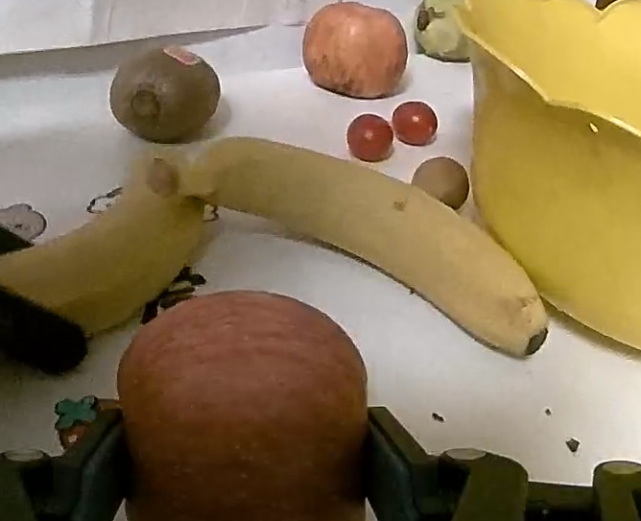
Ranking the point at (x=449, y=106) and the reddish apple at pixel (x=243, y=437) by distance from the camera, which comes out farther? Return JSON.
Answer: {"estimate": "point at (x=449, y=106)"}
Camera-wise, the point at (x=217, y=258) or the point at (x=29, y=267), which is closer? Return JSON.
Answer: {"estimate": "point at (x=29, y=267)"}
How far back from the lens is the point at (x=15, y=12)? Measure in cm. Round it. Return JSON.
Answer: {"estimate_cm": 36}
